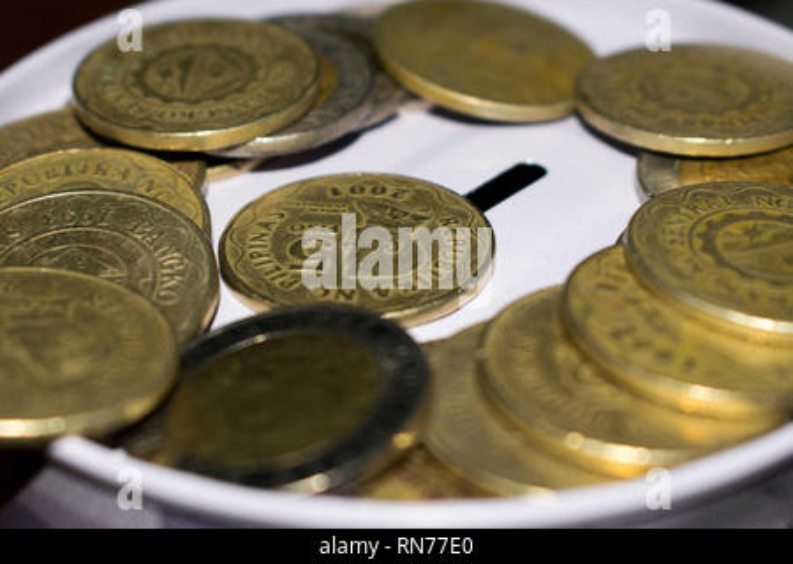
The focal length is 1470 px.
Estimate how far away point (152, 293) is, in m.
0.129
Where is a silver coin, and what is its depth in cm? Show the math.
Pixel: (328, 104)
Edges: (275, 155), (360, 51)
Apparent size = sqrt((360 - 275)^2 + (155 - 51)^2) = 134 px
Real size ≈ 1.4 cm
Depth = focal length * real size / apparent size = 1470 * 1.4 / 134 = 15.4 cm
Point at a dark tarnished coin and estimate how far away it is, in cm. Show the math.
Pixel: (289, 402)
Edges: (117, 441), (427, 374)
Apparent size = sqrt((427 - 117)^2 + (441 - 374)^2) = 317 px
Real size ≈ 2.5 cm
Depth = focal length * real size / apparent size = 1470 * 2.5 / 317 = 11.6 cm
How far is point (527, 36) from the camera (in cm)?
17.1
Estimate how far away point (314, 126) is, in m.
0.150
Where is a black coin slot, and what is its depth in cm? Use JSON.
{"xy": [506, 185], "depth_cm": 15.6}
